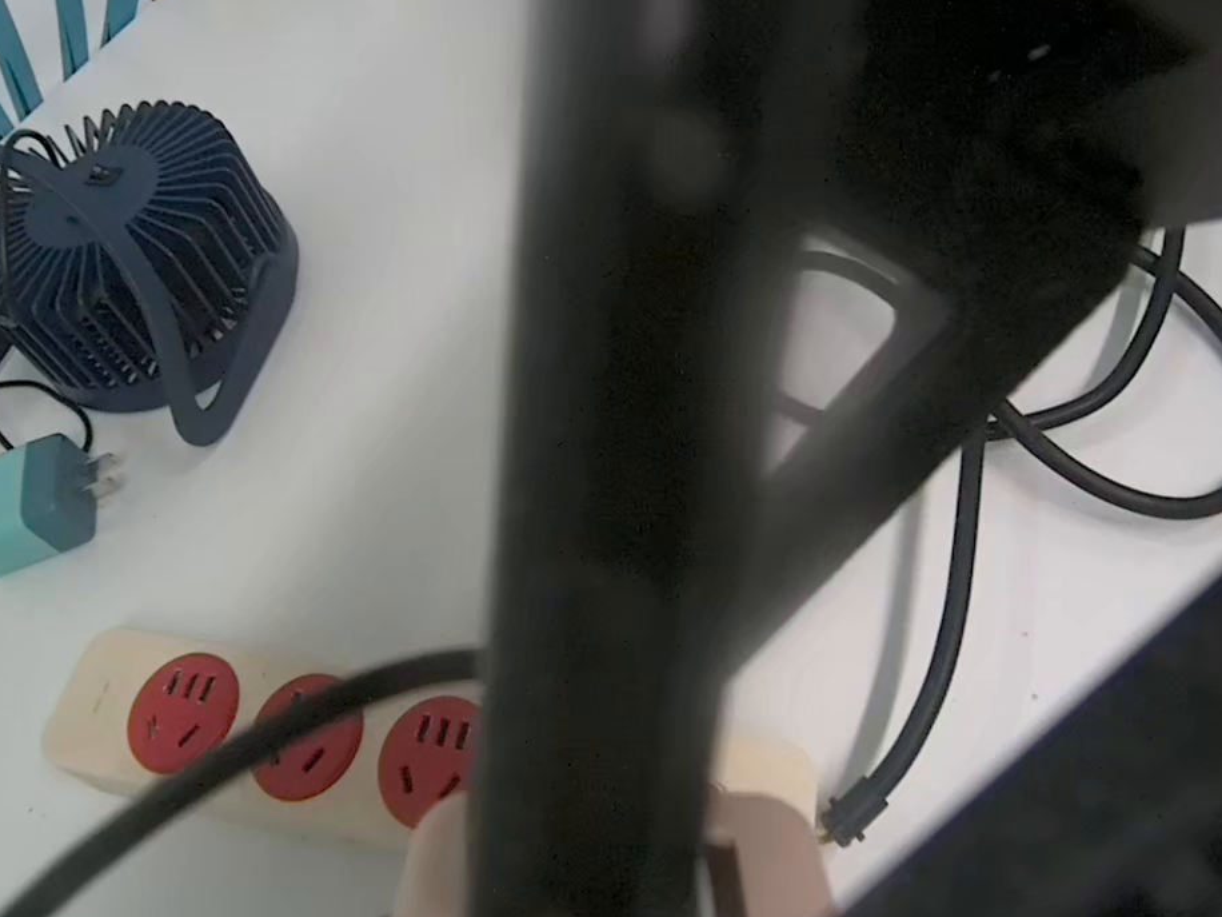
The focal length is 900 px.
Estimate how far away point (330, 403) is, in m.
0.392
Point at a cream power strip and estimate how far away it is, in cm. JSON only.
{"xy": [162, 696], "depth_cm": 29.5}
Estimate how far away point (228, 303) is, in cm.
39.0
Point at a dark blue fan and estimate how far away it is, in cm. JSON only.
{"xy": [126, 256], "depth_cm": 36.3}
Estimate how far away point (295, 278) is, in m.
0.423
